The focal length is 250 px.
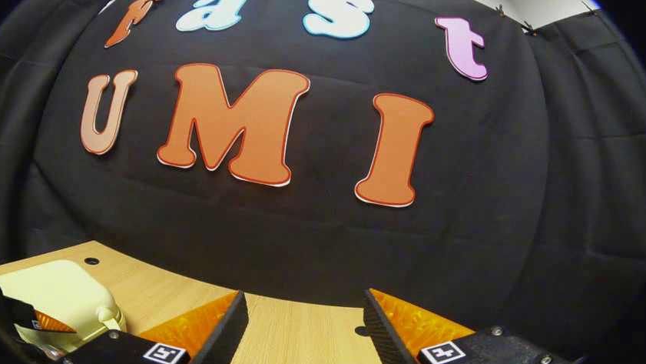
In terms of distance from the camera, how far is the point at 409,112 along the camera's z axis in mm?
549

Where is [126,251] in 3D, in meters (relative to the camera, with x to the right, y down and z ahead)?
(-0.611, 0.248, 0.561)

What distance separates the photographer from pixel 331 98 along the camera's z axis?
53.6 cm

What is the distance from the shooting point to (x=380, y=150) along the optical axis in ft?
1.804

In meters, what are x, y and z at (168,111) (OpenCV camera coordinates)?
(-0.387, -0.205, 0.514)

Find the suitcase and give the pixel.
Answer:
(57, 290)

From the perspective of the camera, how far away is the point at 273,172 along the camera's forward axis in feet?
1.761

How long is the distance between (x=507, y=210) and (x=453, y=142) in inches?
12.08

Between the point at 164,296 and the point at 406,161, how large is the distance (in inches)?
27.96

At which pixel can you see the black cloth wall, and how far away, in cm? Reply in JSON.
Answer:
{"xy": [300, 232], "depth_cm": 56.4}

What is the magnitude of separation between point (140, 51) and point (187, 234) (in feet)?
2.148

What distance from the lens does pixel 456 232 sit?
583 millimetres

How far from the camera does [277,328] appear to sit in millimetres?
473

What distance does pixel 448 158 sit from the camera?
56.4 centimetres

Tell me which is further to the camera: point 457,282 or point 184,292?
point 457,282

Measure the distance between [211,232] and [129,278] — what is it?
0.310m

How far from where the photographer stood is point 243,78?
1.710ft

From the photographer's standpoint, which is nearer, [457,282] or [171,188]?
[171,188]
